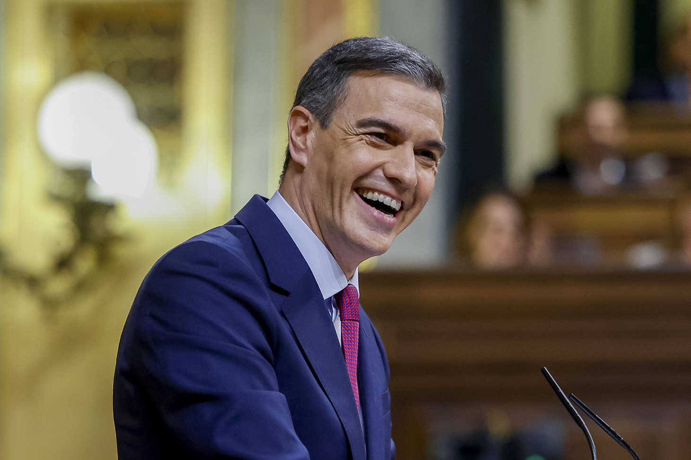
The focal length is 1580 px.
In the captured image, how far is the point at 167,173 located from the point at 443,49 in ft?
10.2

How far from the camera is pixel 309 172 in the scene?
2.54 metres

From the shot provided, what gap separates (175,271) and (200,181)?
6.07 meters

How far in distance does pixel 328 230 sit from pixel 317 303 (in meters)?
0.18

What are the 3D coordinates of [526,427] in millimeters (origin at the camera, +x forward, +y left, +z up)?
(5691, -650, -712)

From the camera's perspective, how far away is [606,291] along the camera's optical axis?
6094 mm

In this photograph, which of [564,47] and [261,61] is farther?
[564,47]

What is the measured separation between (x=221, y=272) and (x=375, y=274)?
4.10 meters

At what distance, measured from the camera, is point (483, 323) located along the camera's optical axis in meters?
6.14

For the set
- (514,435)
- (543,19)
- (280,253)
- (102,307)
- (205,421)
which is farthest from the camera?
(543,19)

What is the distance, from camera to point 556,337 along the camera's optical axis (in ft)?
19.8

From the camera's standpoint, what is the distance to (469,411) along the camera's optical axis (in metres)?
5.91

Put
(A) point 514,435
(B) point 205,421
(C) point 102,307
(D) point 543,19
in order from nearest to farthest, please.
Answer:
1. (B) point 205,421
2. (A) point 514,435
3. (C) point 102,307
4. (D) point 543,19

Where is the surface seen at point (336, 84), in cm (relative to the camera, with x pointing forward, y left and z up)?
(246, 1, 23)

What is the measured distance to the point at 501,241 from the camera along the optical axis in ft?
28.0

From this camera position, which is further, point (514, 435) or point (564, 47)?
point (564, 47)

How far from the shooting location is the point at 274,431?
1.93m

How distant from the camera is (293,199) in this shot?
2576 millimetres

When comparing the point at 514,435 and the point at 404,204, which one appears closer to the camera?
the point at 404,204

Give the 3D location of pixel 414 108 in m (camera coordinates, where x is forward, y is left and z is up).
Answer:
(2.38, -0.10, 0.18)

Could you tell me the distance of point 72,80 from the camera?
25.5ft

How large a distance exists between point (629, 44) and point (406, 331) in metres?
15.6

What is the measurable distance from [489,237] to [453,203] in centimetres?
262
